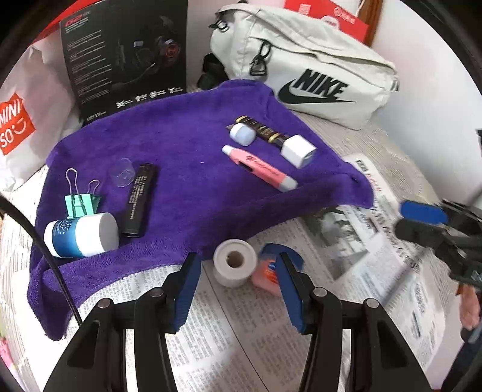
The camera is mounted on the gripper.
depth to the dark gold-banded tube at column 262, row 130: 222 mm
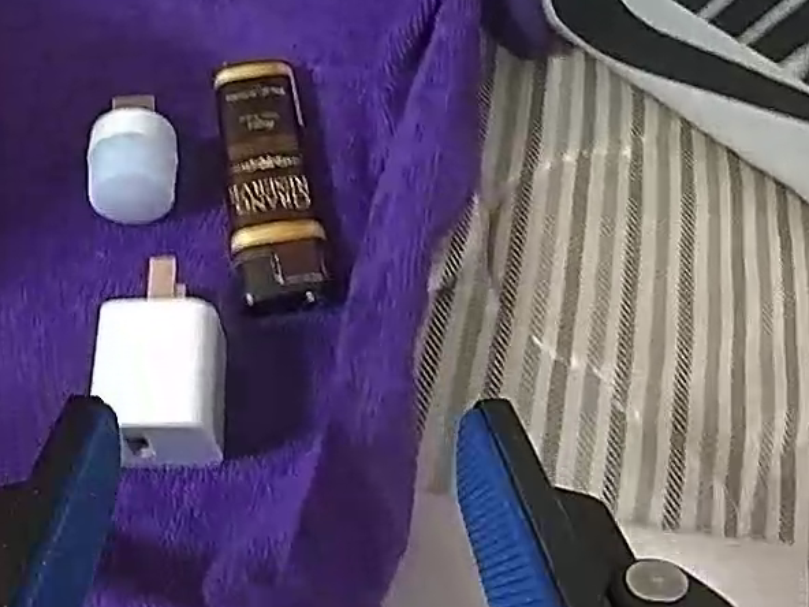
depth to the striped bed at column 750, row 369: 190 mm
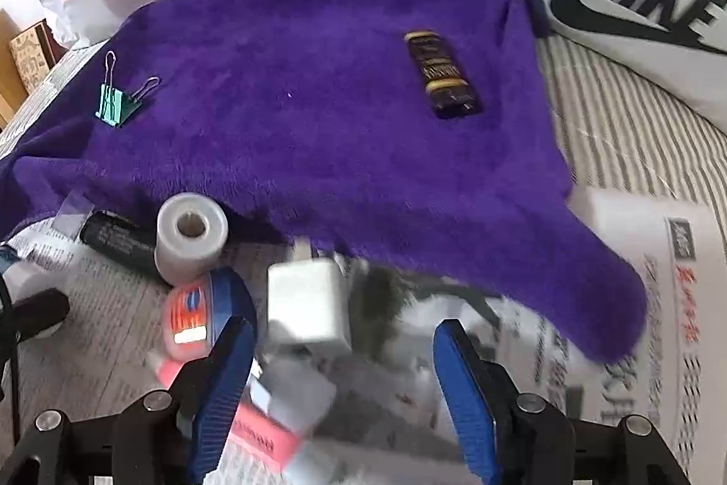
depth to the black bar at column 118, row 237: 175 mm
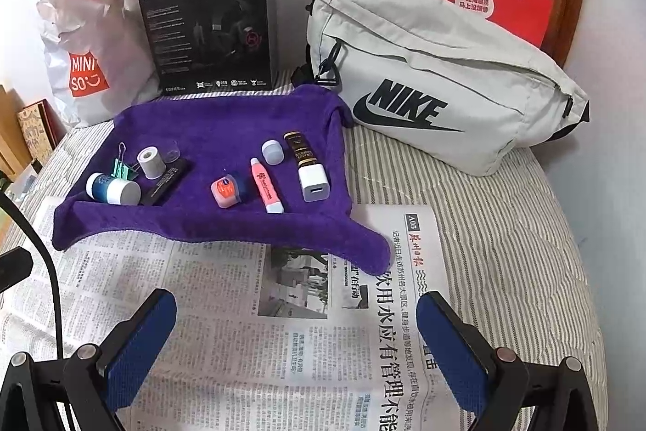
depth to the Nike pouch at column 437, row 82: 274 mm
